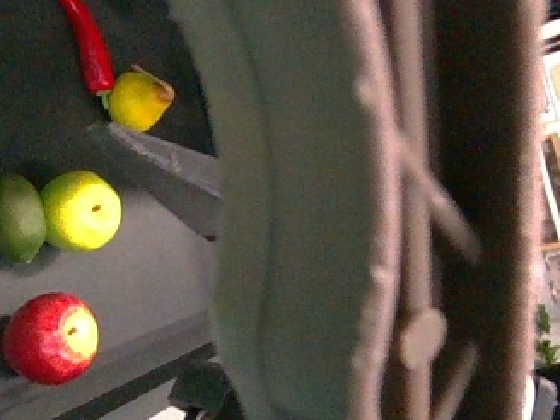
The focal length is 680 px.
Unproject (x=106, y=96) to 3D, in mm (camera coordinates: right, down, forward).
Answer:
(-202, -132, 782)

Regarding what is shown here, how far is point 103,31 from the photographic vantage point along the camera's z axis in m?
0.821

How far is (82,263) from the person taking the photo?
696 millimetres

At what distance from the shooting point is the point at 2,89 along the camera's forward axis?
0.653m

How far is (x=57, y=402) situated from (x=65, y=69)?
359 millimetres

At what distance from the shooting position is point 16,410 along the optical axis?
0.582 meters

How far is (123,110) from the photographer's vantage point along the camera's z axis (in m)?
0.779

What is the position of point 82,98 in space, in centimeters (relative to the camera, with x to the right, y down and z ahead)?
(-22.3, -12.6, 75.8)

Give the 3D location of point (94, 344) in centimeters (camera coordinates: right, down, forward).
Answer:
(-16.7, 12.0, 60.1)

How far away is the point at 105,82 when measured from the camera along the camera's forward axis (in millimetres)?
765

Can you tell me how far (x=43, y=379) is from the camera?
573 mm

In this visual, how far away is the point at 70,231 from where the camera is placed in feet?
2.082

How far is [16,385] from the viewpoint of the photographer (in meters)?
0.588

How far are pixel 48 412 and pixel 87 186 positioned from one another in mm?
214
